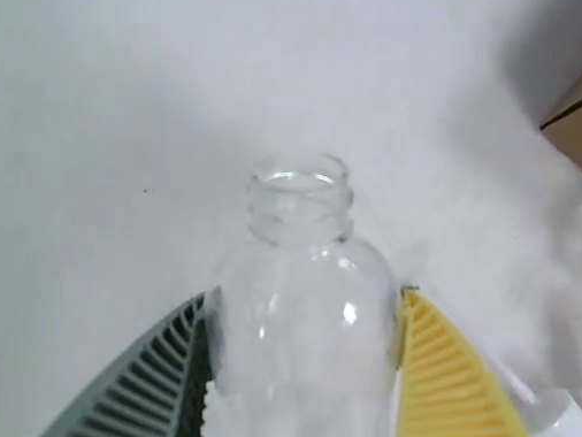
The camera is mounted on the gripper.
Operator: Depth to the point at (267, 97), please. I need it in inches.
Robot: 8.6 in
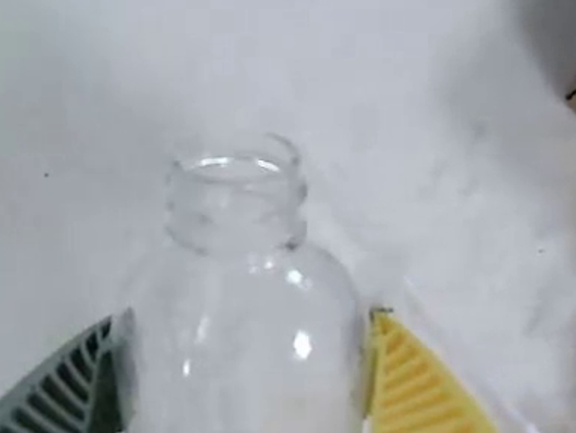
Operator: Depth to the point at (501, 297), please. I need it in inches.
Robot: 8.3 in
